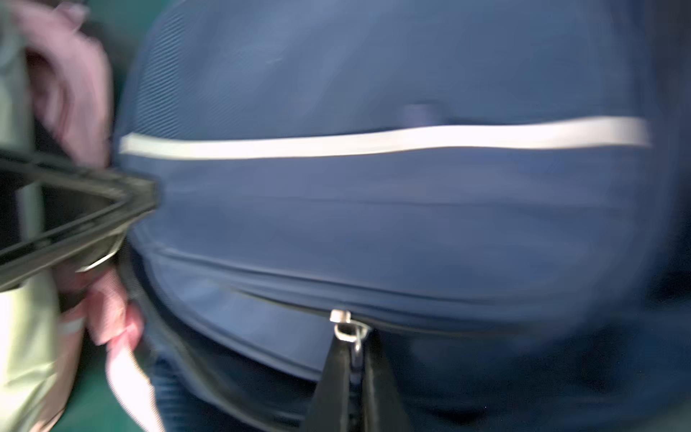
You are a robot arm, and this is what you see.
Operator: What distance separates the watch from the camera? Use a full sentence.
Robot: I can't answer that: there isn't a watch in the photo.
Operator: Please report the distance between the lens and the point at (x=287, y=108). Use a full sentence.
Robot: Relative to the camera, the point at (x=287, y=108) sits at a depth of 11.0 cm.
Operator: Could you tell me how far apart the slider at (x=341, y=323) and the point at (x=527, y=155) really are? Use a full sentence.
Robot: The real-world distance between the slider at (x=341, y=323) and the point at (x=527, y=155) is approximately 8.3 cm.
